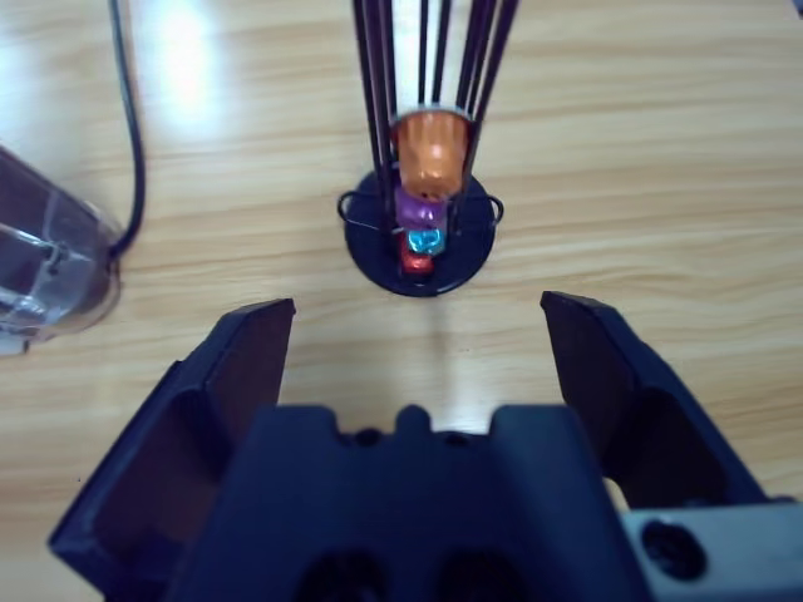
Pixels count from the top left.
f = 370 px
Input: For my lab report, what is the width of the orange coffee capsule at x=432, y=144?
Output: approx. 0.026 m
